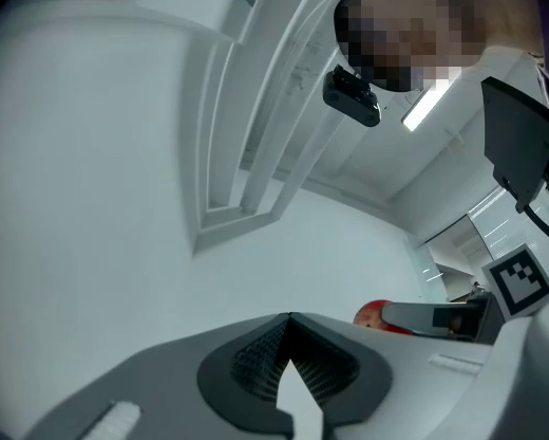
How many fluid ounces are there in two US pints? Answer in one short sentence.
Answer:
Two US pints are 32 US fluid ounces.
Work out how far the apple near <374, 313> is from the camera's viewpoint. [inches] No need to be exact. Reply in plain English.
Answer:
Seen from the camera, the apple near <374, 313> lies at a depth of 7 in.
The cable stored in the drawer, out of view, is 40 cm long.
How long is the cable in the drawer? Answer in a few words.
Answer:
40 cm
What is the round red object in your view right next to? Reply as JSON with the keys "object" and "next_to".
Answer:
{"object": "round red object", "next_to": "grey and black gripper-like device"}
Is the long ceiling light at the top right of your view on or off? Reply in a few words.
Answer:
It is on.
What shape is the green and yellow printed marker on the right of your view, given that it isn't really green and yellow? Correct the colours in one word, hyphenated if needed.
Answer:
Black-and-white
